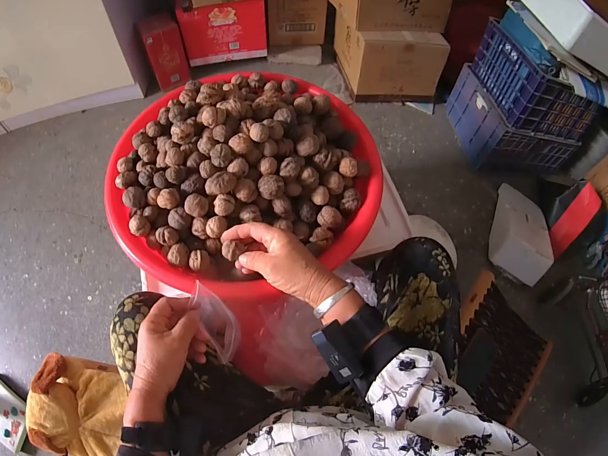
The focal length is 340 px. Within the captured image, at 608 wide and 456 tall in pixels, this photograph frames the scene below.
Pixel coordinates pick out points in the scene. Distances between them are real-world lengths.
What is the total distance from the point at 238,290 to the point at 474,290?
51.2cm

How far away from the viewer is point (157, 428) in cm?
30.5

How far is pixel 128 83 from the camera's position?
117.8 cm

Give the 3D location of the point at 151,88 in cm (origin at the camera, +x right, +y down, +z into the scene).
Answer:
(-66.9, -65.8, 135.2)

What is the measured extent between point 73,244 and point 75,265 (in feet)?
0.28

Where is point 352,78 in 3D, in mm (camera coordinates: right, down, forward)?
(216, -610, 1287)

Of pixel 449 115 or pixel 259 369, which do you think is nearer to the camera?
pixel 259 369

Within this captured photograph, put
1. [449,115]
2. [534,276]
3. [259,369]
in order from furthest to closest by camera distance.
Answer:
[449,115] → [534,276] → [259,369]

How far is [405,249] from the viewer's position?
21.32 inches

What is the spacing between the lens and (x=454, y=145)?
50.92 inches

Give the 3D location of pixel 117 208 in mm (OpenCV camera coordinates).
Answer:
(-304, -38, 500)

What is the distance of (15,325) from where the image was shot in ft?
2.74

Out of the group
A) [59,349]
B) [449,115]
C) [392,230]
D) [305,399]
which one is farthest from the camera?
[449,115]

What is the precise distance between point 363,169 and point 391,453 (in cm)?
44.5

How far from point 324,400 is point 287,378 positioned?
8.2 cm

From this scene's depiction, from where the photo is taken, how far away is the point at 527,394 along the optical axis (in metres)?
0.58

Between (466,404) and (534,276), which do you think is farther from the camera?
(534,276)

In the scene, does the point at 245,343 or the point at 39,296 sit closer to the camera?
the point at 245,343

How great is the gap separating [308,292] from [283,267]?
42 millimetres

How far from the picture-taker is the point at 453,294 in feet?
1.63

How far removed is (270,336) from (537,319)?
100.5 centimetres

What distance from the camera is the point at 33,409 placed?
408mm

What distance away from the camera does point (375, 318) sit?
0.39 metres
